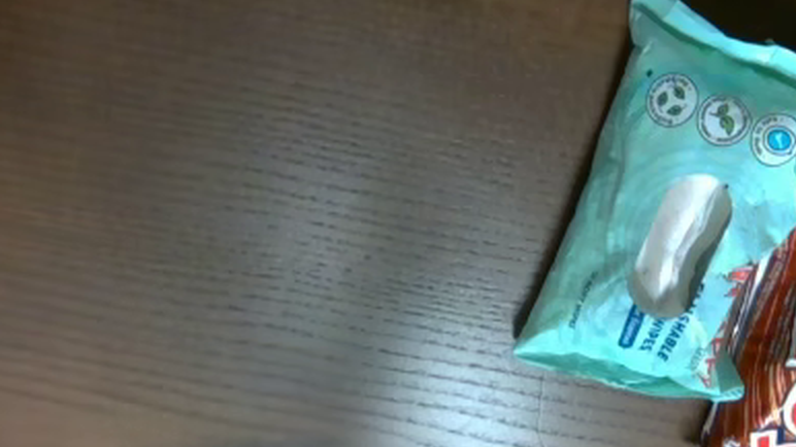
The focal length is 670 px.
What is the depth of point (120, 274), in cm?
23.4
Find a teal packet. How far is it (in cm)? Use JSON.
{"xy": [743, 128], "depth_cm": 17.9}
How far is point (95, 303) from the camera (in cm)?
23.9
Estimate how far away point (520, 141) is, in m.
0.216
